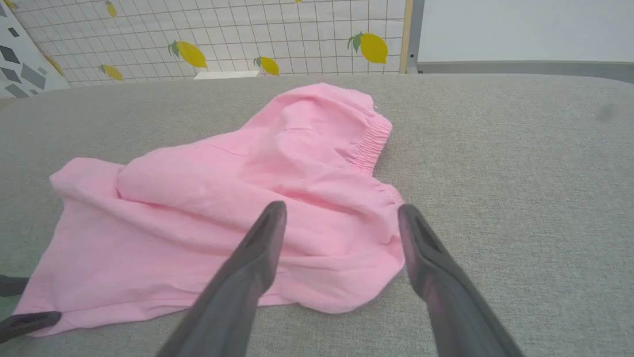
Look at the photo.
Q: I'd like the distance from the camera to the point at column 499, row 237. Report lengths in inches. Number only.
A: 8.0
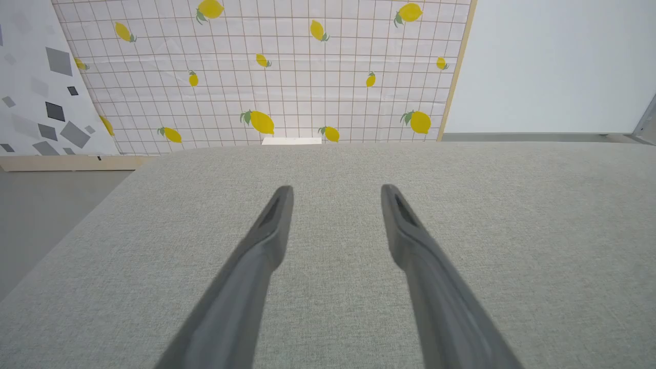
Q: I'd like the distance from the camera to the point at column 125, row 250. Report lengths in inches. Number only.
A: 9.5
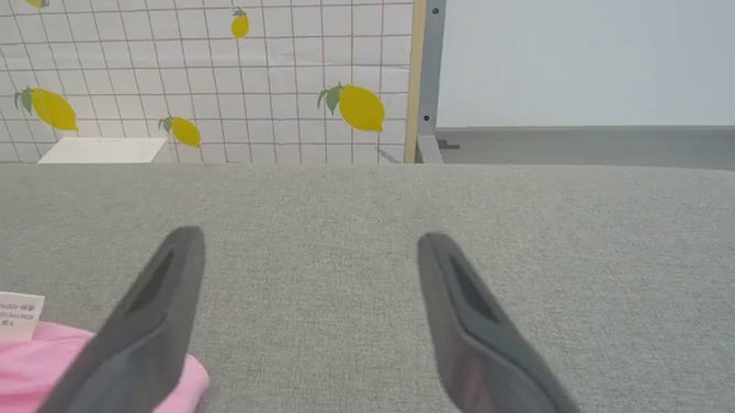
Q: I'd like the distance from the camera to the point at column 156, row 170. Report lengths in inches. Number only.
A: 17.7
